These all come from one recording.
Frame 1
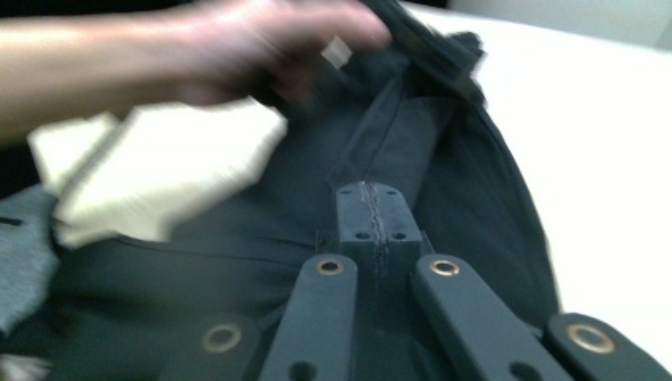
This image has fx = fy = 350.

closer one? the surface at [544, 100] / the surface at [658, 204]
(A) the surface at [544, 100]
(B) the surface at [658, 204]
B
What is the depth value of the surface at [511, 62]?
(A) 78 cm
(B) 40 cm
B
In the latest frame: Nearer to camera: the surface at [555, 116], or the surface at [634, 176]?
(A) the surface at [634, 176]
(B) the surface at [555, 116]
A
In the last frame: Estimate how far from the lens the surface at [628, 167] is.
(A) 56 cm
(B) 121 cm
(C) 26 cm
C
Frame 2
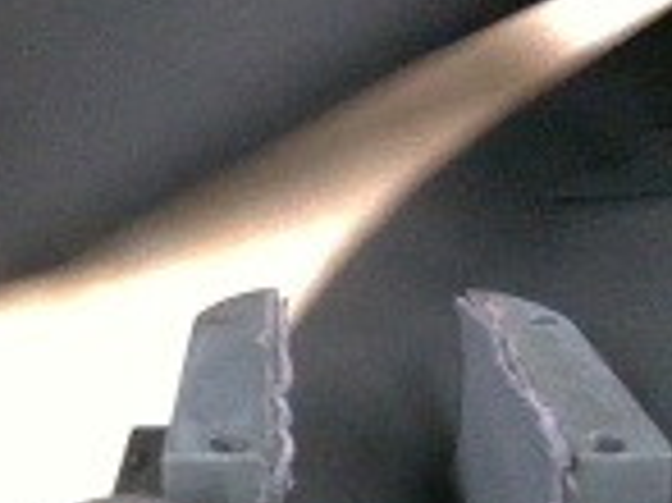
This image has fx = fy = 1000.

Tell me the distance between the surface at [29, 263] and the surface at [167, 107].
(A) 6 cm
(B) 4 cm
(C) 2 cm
B
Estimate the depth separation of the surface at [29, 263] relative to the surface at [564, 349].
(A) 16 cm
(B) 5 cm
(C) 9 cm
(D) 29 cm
C
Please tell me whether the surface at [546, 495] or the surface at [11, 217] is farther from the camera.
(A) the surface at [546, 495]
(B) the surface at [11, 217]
B
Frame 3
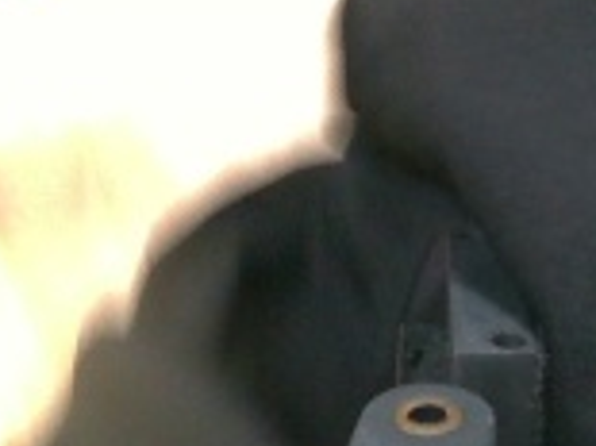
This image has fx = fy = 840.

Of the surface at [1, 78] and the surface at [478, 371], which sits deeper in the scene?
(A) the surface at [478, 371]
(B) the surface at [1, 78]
B
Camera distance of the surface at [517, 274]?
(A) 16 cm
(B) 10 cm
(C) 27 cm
B
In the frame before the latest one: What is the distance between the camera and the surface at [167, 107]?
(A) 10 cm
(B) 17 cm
B
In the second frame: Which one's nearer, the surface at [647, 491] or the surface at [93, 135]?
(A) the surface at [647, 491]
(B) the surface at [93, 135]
A
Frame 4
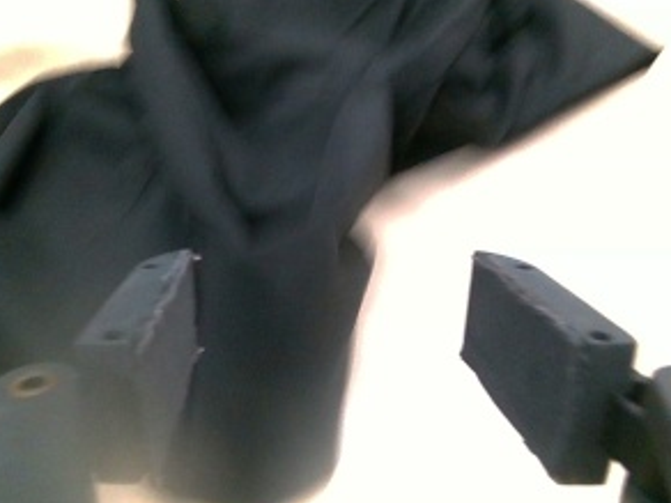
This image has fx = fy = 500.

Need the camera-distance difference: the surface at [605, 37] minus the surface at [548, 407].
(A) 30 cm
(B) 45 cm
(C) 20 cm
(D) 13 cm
C
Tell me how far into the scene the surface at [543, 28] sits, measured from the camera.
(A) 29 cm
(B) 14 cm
A
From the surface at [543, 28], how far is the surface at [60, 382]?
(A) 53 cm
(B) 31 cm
B
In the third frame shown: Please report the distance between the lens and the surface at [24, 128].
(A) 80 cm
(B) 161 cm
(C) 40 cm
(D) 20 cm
C
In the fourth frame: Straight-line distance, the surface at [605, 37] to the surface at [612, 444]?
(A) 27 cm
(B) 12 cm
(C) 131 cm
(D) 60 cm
A
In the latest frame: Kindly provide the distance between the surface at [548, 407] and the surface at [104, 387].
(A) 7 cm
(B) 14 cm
A
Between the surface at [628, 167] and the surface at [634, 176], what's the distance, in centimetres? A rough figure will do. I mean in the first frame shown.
1 cm.
